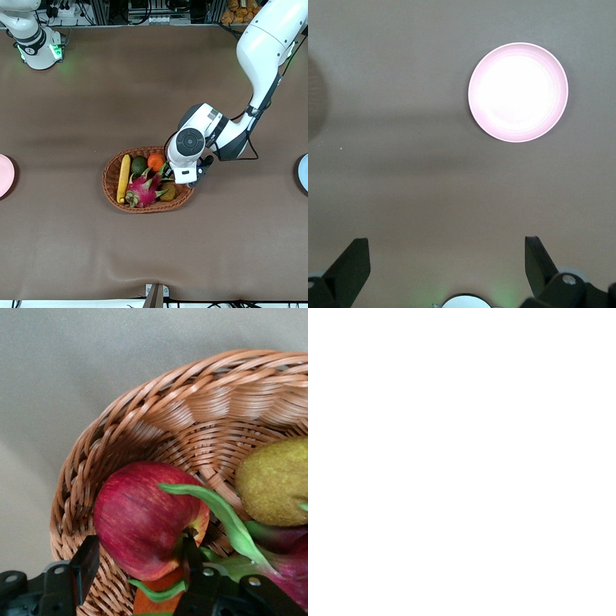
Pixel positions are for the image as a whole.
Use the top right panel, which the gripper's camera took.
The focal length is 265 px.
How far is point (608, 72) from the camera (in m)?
0.519
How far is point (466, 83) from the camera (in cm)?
54.9
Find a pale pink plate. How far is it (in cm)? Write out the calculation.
Location: (518, 92)
Endpoints: (468, 92), (568, 92)
Size in pixels = 568 - 468 = 100 px
Physical size ≈ 19.9 cm
Depth = focal length · physical size / size in pixels = 265 · 19.9 / 100 = 52.7 cm
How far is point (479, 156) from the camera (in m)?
0.586
